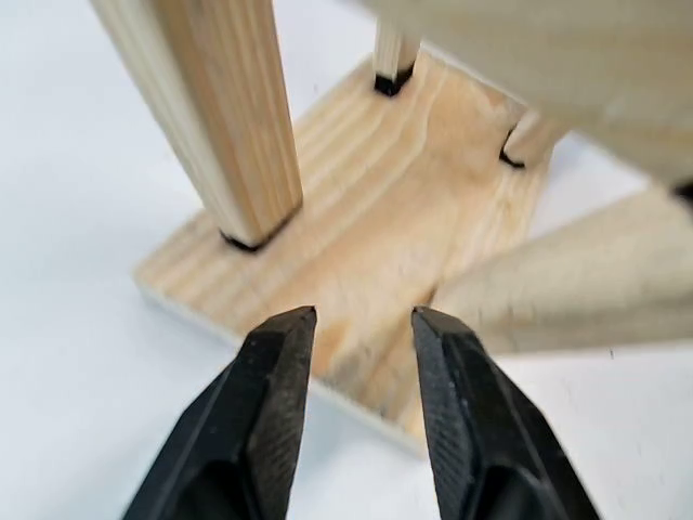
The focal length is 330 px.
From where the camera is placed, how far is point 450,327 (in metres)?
0.077

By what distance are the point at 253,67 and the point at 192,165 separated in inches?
1.61

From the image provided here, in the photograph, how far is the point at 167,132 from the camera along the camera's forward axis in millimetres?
111

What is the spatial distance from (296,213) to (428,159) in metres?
0.098

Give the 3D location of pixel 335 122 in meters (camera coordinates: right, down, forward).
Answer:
(-0.013, -0.103, 0.211)

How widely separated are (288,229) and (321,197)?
2.8 centimetres

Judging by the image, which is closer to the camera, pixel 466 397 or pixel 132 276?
pixel 466 397

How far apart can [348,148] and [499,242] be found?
0.108 meters

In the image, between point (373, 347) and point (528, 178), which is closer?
point (373, 347)

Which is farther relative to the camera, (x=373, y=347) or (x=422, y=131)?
(x=422, y=131)

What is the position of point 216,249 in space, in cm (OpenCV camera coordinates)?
(-6.7, -1.6, 15.6)

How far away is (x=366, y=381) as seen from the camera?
14.2 centimetres

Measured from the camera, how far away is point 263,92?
117mm

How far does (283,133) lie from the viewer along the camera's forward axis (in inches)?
5.48

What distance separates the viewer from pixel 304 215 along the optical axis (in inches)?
6.89

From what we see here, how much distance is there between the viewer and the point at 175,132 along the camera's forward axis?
4.27 inches

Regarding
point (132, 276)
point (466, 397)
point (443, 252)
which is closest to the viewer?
point (466, 397)

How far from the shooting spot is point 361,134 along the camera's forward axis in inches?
8.30

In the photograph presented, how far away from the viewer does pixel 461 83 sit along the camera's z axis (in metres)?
0.251

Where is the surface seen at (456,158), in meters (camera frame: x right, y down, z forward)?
(0.067, -0.083, 0.218)

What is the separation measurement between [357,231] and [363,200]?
0.022 m

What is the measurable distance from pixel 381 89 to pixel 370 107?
1.8cm

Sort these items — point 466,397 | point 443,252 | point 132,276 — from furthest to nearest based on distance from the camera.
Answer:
1. point 443,252
2. point 132,276
3. point 466,397
